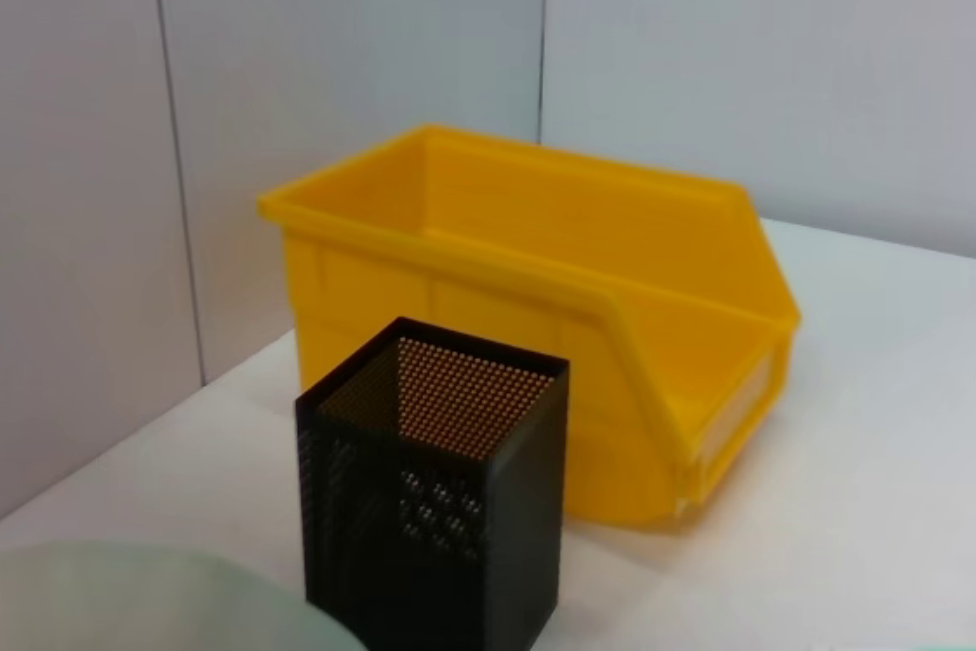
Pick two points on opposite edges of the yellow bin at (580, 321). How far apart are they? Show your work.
Real size ≈ 23.4 cm
Edges: (288, 280), (785, 377)
Size in the image = √((785 - 288)² + (377 - 280)²) = 506 px
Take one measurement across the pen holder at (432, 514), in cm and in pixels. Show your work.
Real size ≈ 9.4 cm
Edges: (300, 484), (562, 484)
Size in the image = 562 - 300 = 262 px
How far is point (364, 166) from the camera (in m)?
0.537
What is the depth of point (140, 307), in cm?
50.4
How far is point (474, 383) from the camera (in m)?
0.392
